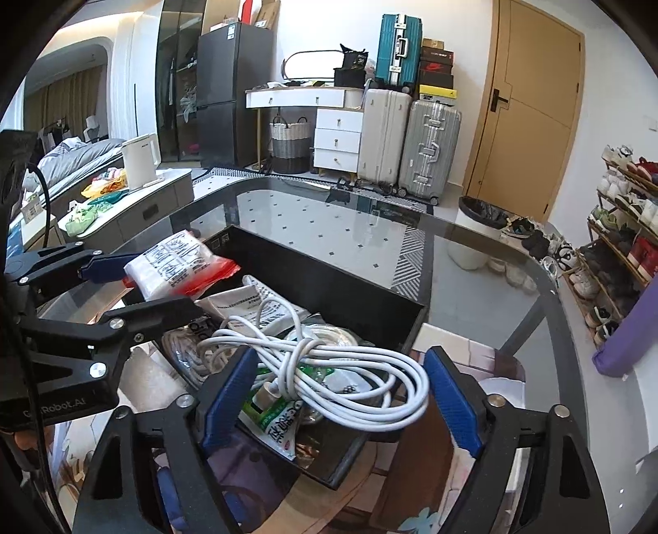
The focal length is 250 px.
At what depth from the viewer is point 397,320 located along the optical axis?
0.164 metres

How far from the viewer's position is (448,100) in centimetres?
125.7

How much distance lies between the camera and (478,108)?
4.771 feet

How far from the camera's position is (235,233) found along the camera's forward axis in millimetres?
202

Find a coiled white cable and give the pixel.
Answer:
(350,370)

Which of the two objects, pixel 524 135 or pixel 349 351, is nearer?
pixel 349 351

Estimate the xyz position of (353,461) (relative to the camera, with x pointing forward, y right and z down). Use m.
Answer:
(0.082, 0.005, 0.070)

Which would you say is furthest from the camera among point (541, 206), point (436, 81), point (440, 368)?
point (541, 206)

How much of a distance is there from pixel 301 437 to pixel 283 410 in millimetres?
32

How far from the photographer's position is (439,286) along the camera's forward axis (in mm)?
330

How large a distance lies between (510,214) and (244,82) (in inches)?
102.90

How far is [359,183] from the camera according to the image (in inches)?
69.65

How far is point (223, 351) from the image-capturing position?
122mm

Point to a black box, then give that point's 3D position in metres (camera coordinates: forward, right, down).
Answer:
[329, 287], at (0.179, -0.008, 0.002)

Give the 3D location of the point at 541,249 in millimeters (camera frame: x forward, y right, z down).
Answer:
(1261, 1310, -227)

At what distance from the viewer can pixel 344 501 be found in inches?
4.54

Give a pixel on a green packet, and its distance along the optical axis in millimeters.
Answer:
(276, 415), 129 millimeters

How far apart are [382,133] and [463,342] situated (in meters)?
1.667

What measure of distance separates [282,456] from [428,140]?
5.770 feet

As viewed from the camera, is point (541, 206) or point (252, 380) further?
point (541, 206)
